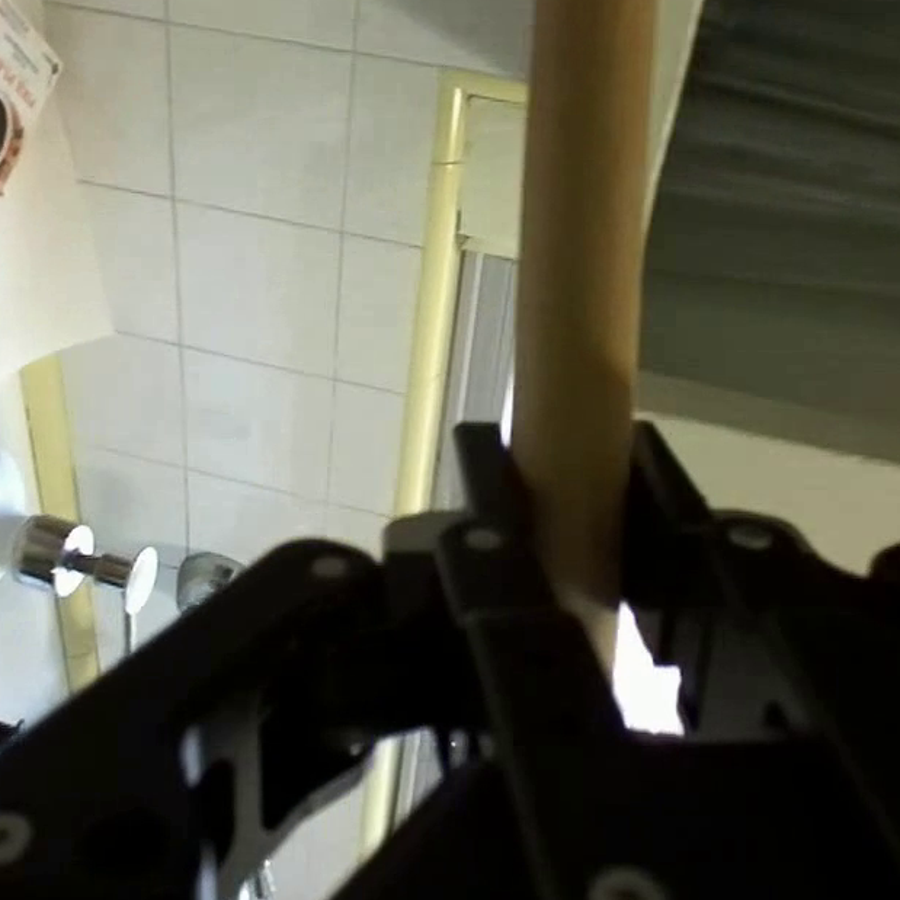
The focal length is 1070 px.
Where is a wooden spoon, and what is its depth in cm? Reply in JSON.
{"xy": [591, 173], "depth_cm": 14.9}
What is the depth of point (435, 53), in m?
0.571
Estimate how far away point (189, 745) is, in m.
0.093
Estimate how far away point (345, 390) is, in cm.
72.5
